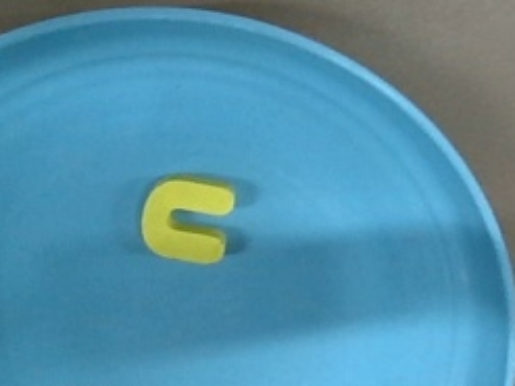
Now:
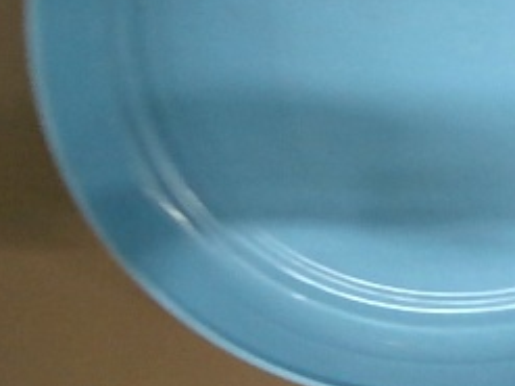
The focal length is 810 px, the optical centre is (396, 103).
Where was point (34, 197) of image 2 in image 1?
out of view
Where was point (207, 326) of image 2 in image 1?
out of view
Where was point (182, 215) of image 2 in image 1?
out of view
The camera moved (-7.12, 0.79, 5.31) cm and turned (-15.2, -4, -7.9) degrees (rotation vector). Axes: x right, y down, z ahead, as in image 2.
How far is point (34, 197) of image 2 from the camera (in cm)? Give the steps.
Match in image 1: out of view, so can't triangulate
Estimated depth: about 21.5 cm
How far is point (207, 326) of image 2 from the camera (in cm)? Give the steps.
Match in image 1: out of view, so can't triangulate
Estimated depth: about 20.6 cm
